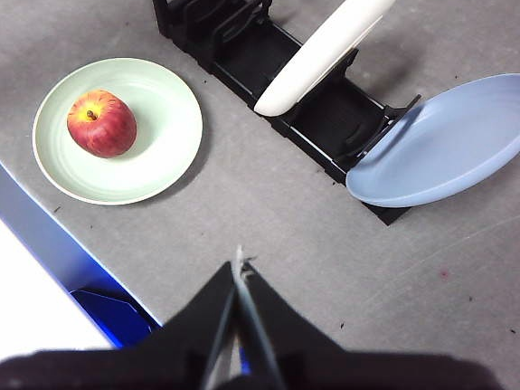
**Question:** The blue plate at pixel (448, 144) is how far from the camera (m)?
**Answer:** 0.43

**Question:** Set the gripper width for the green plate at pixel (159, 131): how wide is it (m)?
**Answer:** 0.20

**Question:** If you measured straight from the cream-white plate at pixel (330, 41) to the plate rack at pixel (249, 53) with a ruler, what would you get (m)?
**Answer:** 0.23

